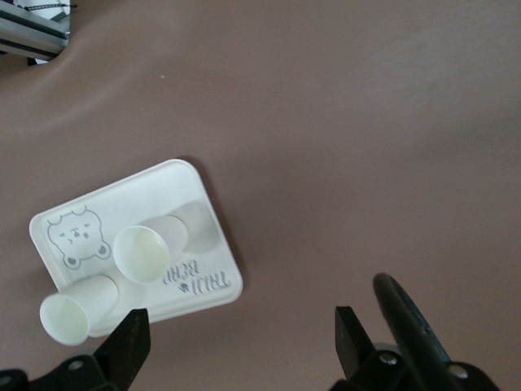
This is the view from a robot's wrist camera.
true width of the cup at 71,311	69 mm
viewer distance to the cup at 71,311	423 mm
